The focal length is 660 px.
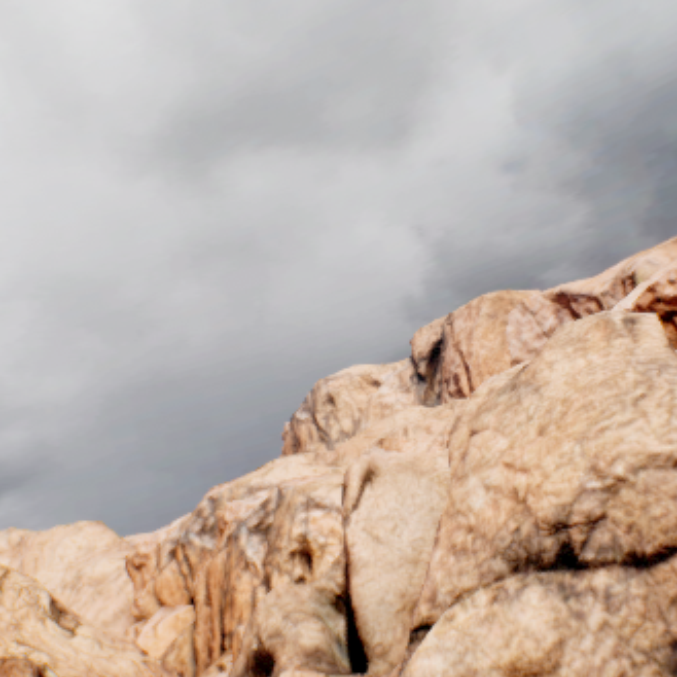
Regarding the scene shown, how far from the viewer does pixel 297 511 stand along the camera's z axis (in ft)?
173

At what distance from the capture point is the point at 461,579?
17.0 ft

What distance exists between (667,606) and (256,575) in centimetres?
5109

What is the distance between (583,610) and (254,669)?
22.9 feet

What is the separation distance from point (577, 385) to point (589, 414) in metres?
0.38

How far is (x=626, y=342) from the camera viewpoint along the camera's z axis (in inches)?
215

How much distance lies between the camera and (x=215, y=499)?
7066 cm

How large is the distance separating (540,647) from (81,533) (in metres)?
89.2

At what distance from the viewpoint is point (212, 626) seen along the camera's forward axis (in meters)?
56.4

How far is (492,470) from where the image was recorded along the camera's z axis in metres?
5.50

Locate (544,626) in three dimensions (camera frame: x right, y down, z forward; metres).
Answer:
(1.47, 2.03, 4.58)

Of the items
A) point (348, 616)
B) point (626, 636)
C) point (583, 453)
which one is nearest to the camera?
point (626, 636)

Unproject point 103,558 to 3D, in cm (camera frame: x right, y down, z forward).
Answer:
(-2577, 2472, 7915)

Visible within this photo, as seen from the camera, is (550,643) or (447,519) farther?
(447,519)

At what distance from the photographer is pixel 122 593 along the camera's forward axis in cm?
7395

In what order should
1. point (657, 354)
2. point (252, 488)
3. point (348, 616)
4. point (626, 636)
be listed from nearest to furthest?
point (626, 636)
point (657, 354)
point (348, 616)
point (252, 488)

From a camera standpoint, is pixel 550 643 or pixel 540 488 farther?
pixel 540 488

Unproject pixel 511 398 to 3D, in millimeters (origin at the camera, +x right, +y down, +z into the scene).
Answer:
(1616, 547, 5925)

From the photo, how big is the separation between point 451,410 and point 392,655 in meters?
63.8

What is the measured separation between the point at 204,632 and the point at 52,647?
20942 mm

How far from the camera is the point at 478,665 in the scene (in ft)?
15.5

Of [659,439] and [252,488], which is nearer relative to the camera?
[659,439]

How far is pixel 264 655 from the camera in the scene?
978 cm
